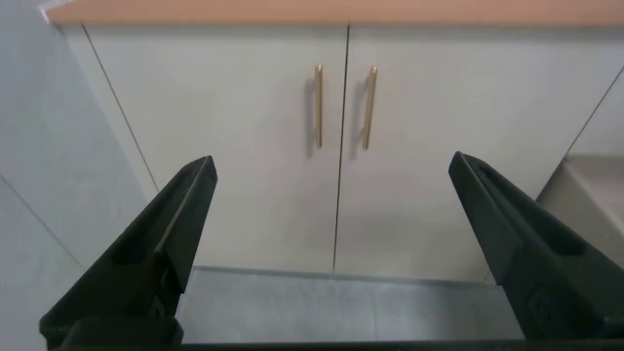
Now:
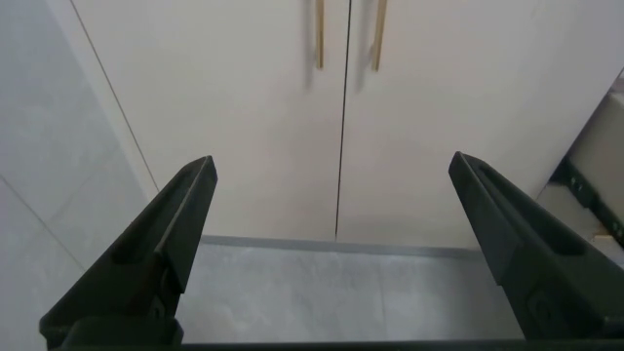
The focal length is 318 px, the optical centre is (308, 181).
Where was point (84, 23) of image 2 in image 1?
[120, 106]
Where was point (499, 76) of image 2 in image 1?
[470, 151]
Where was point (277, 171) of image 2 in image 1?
[282, 217]
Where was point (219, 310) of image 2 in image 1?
[229, 334]
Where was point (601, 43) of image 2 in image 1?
[551, 129]
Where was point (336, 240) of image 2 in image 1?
[334, 270]
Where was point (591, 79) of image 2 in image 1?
[546, 154]
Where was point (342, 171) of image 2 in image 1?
[339, 218]
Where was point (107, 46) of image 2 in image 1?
[139, 123]
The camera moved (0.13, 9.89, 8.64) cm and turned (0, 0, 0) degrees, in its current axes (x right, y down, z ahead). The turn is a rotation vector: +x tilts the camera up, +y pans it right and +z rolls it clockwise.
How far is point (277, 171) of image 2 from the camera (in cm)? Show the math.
Same point in image 1: (282, 217)
Lens distortion: small
Without the rotation = (282, 217) rotated by (0, 0, 0) degrees = (282, 217)
Disparity in y = 217 − 171 = 46 px
Pixels from centre = 217 − 181 = 36 px
Depth = (focal length × move down − pixels from centre × move ahead) ÷ disparity = (318 × 9.89 − 36 × 8.64) ÷ 46 = (3145.02 − 311.04) ÷ 46 = 2833.98 ÷ 46 = 61.6 cm
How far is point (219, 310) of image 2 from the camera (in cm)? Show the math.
Same point in image 1: (229, 334)
Lens distortion: small
Without the rotation = (229, 334) rotated by (0, 0, 0) degrees = (229, 334)
Disparity in y = 334 − 310 = 24 px
Pixels from centre = 334 − 181 = 153 px
Depth = (focal length × move down − pixels from centre × move ahead) ÷ disparity = (318 × 9.89 − 153 × 8.64) ÷ 24 = (3145.02 − 1321.92) ÷ 24 = 1823.1 ÷ 24 = 76.0 cm
